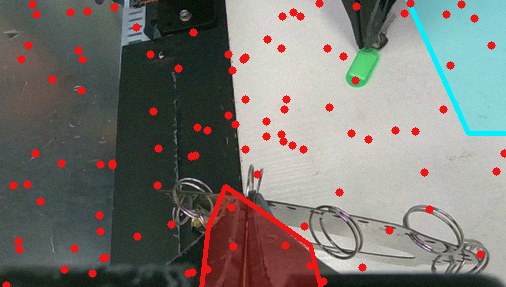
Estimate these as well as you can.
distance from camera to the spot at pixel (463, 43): 0.38 m.
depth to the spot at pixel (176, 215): 0.35 m.
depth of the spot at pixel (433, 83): 0.37 m.
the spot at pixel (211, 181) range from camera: 0.36 m.
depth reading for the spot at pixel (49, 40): 0.47 m.
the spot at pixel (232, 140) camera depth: 0.38 m.
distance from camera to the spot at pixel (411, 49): 0.39 m.
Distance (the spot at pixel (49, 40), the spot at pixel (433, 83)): 0.44 m.
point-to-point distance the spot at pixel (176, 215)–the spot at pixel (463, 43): 0.33 m.
